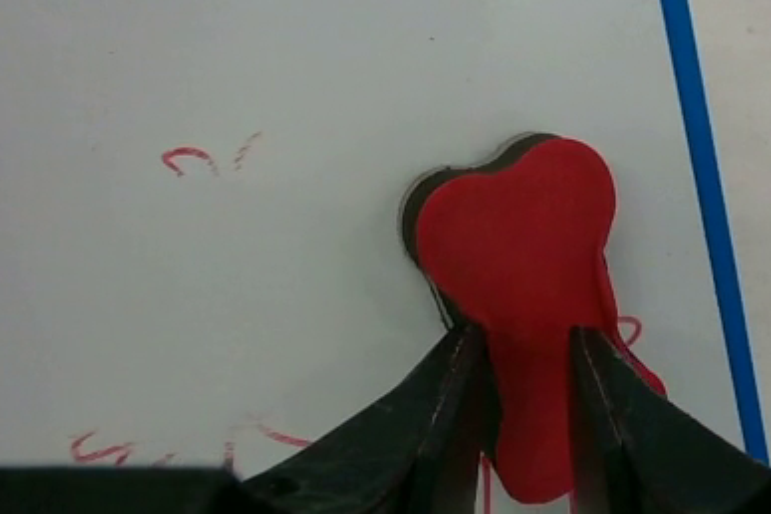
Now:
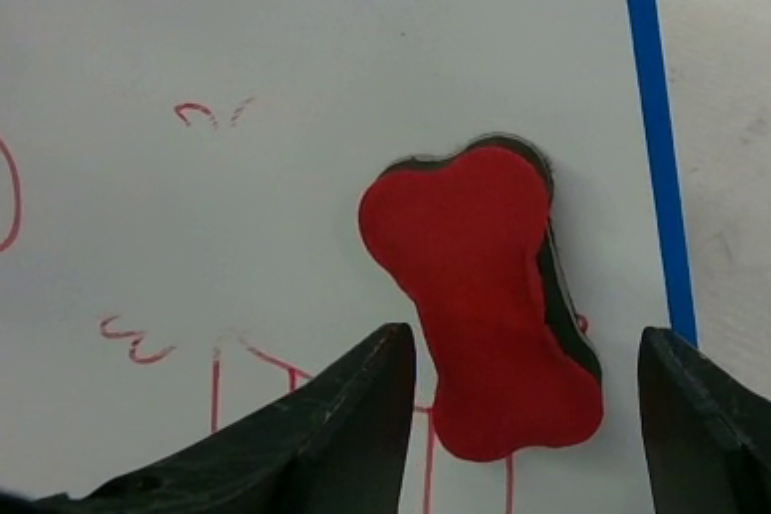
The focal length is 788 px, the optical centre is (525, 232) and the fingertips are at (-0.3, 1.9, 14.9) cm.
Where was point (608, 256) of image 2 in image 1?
[656, 258]
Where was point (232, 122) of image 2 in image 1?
[235, 164]
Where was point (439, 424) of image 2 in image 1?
[502, 463]
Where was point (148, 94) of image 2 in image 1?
[125, 145]
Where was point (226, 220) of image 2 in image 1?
[232, 284]
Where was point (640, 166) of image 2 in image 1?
[680, 155]
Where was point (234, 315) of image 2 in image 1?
[249, 399]
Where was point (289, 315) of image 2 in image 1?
[316, 385]
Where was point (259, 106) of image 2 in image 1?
[268, 141]
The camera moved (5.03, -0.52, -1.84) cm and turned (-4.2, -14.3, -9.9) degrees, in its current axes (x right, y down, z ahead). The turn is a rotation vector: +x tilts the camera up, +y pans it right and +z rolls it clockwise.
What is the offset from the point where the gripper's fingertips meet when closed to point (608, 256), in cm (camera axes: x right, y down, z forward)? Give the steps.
Match in image 1: (656, 258)
Lens distortion: small
Corrected for the turn = (656, 258) rotated by (4.2, 14.3, 9.9) degrees = (868, 242)
Parallax in x = 868 - 608 = 260 px
Pixels from centre = 868 - 525 = 343 px
Depth = (focal length * move right - pixels from centre * move ahead) / parallax = (788 * 5.03 - 343 * (-1.84)) / 260 = (3963.64 - (-631.12)) / 260 = 4594.76 / 260 = 17.7 cm
Right of the camera = (x - centre x) * depth / focal length = (608 - 525) * 17.7 / 788 = 1.9 cm
Down from the camera = (y - centre y) * depth / focal length = (256 - 232) * 17.7 / 788 = 0.5 cm
From the fingertips = (right, down, depth) - fingertips = (1.9, 0.5, 17.7) - (-0.3, 1.9, 14.9) = (2.2, -1.4, 2.8) cm
Between the fingers? no
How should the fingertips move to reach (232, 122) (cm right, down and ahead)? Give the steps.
Match in image 1: (235, 164)
Lens distortion: small
Corrected for the turn = (235, 164) rotated by (4.2, 14.3, 9.9) degrees = (461, 80)
Parallax in x = 461 - 232 = 229 px
Pixels from centre = 461 - 525 = -64 px
Depth = (focal length * move right - pixels from centre * move ahead) / parallax = (788 * 5.03 - (-64) * (-1.84)) / 229 = (3963.64 - 117.76) / 229 = 3845.88 / 229 = 16.8 cm
Right of the camera = (x - centre x) * depth / focal length = (232 - 525) * 16.8 / 788 = -6.2 cm
Down from the camera = (y - centre y) * depth / focal length = (122 - 232) * 16.8 / 788 = -2.3 cm
From the fingertips = (right, down, depth) - fingertips = (-6.2, -2.3, 16.8) - (-0.3, 1.9, 14.9) = (-5.9, -4.2, 1.9) cm
Between the fingers? no
